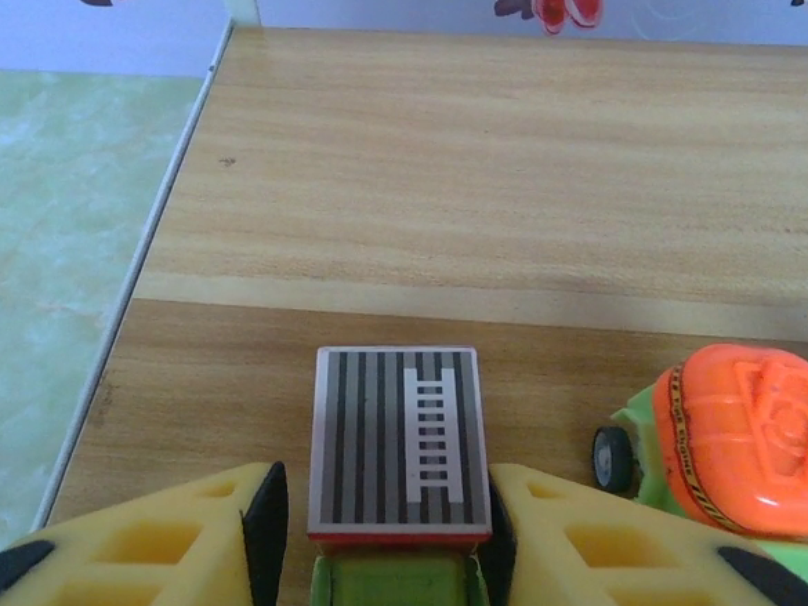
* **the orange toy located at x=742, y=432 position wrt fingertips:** 5.5 cm to the right; 1.3 cm up; 0.7 cm back
